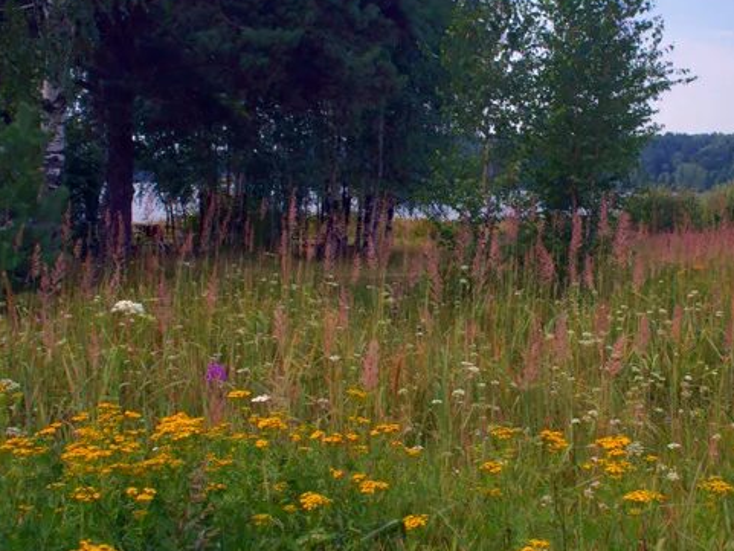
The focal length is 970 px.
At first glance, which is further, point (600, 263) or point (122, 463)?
point (600, 263)

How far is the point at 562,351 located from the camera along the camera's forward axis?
442 centimetres

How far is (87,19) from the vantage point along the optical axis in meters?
11.9

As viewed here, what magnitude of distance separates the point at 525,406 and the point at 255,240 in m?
8.75

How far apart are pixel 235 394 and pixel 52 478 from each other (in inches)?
27.0

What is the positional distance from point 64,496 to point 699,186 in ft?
78.7

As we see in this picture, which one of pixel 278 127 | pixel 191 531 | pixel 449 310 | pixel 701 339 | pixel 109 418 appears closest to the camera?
pixel 191 531

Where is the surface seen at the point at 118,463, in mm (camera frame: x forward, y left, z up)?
(2843, 690, -527)

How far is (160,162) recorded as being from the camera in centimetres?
1687

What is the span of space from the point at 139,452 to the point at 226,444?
323 mm

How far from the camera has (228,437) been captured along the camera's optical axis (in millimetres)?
3292

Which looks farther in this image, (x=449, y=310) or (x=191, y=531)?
(x=449, y=310)

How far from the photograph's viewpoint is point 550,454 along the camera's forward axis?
156 inches

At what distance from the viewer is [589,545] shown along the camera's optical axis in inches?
111

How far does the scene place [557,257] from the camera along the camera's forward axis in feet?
30.8

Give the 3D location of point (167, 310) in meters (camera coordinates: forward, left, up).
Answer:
(5.78, 1.13, -0.20)

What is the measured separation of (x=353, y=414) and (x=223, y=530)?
1.52 m

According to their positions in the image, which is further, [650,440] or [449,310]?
[449,310]

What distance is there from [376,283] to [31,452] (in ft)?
15.8

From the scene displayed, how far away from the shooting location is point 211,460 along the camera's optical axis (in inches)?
115

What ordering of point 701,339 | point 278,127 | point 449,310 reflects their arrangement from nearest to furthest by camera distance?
point 701,339 < point 449,310 < point 278,127

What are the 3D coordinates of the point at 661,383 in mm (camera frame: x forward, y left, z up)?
(5207, -1619, -597)

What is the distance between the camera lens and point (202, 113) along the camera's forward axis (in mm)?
15700
